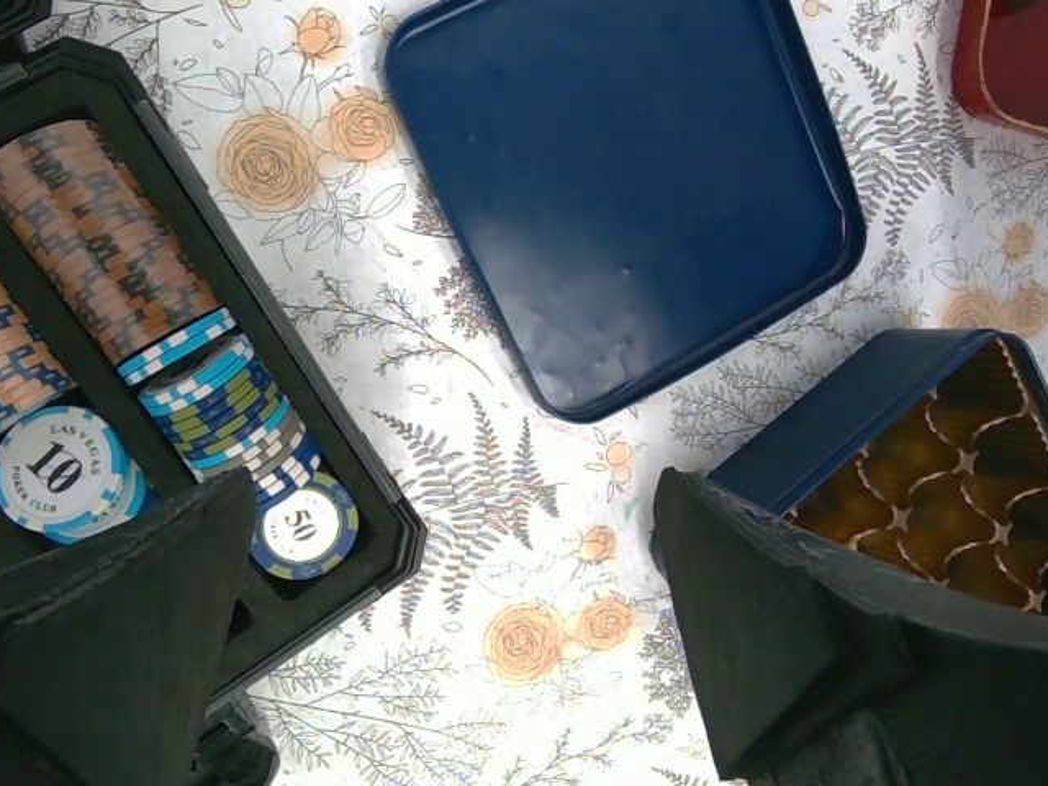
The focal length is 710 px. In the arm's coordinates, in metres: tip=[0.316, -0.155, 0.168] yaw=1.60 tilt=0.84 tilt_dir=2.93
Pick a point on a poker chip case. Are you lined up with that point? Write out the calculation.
Poker chip case: at (334, 442)
Going straight down, the gripper lands at: (368, 423)
Offset right in the image ≈ -0.018 m
Offset up in the image ≈ -0.002 m
Image right, in the arm's axes = (cos(yaw), sin(yaw)) = (cos(1.60), sin(1.60)) = (-0.029, 1.000)
Image up, in the arm's axes = (-sin(yaw), cos(yaw)) = (-1.000, -0.029)
Move = offset right * image right + offset up * image up = -0.018 * (-0.029, 1.000) + (-0.002) * (-1.000, -0.029) = (0.003, -0.018) m
Target = tip + move = (0.316, -0.155) + (0.003, -0.018) = (0.319, -0.173) m
Distance to move = sqrt(0.003^2 + (-0.018)^2) = 0.018 m
Lined up (within 0.02 m)? 0.018 < 0.02, so yes
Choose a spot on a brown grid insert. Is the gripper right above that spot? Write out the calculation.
Brown grid insert: at (983, 475)
Going straight down, the gripper lands at: (368, 423)
Offset right in the image ≈ 0.298 m
Offset up in the image ≈ -0.029 m
Image right, in the arm's axes = (cos(yaw), sin(yaw)) = (cos(1.60), sin(1.60)) = (-0.029, 1.000)
Image up, in the arm's axes = (-sin(yaw), cos(yaw)) = (-1.000, -0.029)
Move = offset right * image right + offset up * image up = 0.298 * (-0.029, 1.000) + (-0.029) * (-1.000, -0.029) = (0.020, 0.299) m
Target = tip + move = (0.316, -0.155) + (0.020, 0.299) = (0.336, 0.144) m
Distance to move = sqrt(0.020^2 + 0.299^2) = 0.300 m
Lined up (within 0.02 m)? 0.300 >= 0.02, so no
